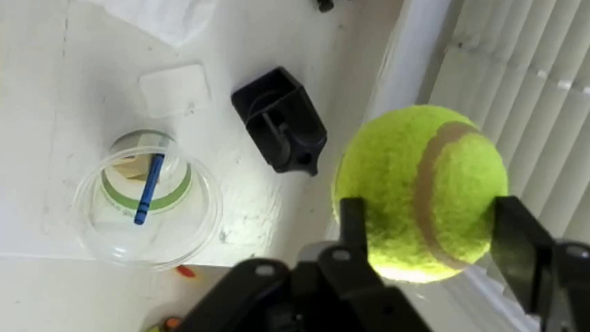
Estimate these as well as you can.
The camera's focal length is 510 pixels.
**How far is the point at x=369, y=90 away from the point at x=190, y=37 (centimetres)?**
Measured point to point, the point at x=369, y=90 and the point at x=190, y=37 are 17.3 cm apart.

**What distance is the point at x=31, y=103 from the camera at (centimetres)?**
From the lens, the point at x=31, y=103 is about 40.6 cm away.

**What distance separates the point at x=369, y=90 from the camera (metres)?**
The camera is separated from the point at x=369, y=90 by 0.484 m.

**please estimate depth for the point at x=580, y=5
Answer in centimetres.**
Along the camera's viewing axis, the point at x=580, y=5 is 32.8 cm out.

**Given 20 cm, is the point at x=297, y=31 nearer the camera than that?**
No

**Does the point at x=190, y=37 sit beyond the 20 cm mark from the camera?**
Yes

